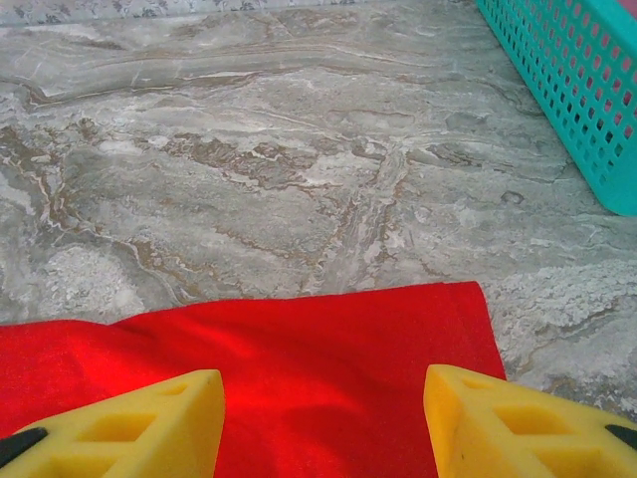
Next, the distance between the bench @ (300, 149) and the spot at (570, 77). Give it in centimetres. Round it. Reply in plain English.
The distance separating the bench @ (300, 149) and the spot at (570, 77) is roughly 18 centimetres.
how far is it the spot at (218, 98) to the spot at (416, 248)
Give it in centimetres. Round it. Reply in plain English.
Straight-line distance, the spot at (218, 98) to the spot at (416, 248): 22 centimetres.
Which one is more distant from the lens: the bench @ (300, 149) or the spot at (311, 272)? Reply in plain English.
Of the bench @ (300, 149) and the spot at (311, 272), the one sitting further away is the bench @ (300, 149).
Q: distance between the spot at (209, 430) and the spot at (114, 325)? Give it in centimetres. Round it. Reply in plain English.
Straight-line distance, the spot at (209, 430) to the spot at (114, 325): 16 centimetres.
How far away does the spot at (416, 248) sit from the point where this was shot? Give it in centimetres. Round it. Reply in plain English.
Relative to the camera, the spot at (416, 248) sits at a depth of 24 centimetres.
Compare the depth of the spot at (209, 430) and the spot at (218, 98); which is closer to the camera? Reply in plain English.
Out of the spot at (209, 430) and the spot at (218, 98), closest to the camera is the spot at (209, 430).
